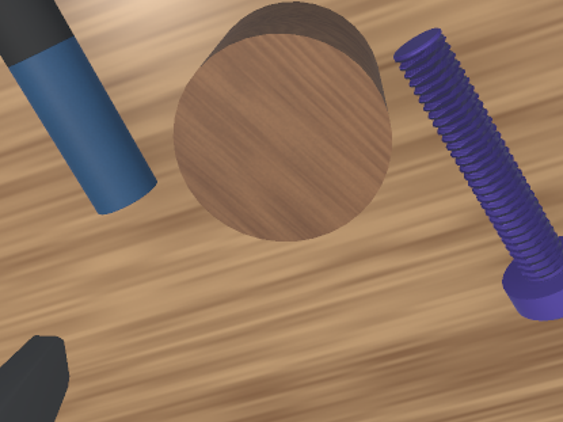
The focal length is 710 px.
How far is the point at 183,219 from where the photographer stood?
0.791 feet

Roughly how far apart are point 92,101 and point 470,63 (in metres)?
0.113

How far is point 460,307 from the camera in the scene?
0.812 ft

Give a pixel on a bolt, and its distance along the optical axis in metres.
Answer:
(501, 187), 0.204 metres

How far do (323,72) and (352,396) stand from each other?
0.479 feet

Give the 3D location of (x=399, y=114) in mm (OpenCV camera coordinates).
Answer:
(37, -30, 220)

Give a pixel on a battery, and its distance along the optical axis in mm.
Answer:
[65,92], 205 mm

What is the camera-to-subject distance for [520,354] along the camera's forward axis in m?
0.254

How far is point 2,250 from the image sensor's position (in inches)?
9.90

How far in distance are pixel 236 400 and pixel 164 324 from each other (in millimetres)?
42

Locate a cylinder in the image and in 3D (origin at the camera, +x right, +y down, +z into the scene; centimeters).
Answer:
(285,125), at (0.1, -2.1, 17.0)

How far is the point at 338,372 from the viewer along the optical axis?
10.34 inches

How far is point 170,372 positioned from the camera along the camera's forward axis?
268 millimetres

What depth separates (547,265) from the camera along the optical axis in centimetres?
21.3

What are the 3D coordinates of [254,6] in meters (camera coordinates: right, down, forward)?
(-0.008, -0.061, 0.210)

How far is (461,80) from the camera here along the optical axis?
19.6 cm
